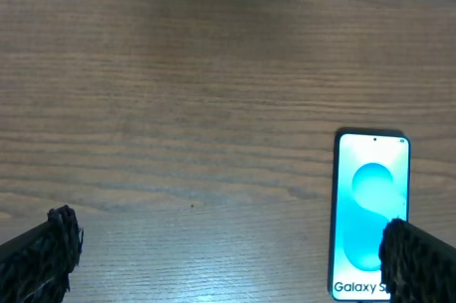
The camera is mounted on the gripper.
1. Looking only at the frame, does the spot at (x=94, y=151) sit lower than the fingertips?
No
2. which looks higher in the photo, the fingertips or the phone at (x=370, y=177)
The phone at (x=370, y=177)
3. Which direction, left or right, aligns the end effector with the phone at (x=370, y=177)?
Right
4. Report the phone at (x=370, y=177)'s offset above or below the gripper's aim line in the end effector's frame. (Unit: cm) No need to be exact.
Down 11 cm
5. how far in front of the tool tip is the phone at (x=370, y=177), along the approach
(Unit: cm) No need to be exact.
18 cm
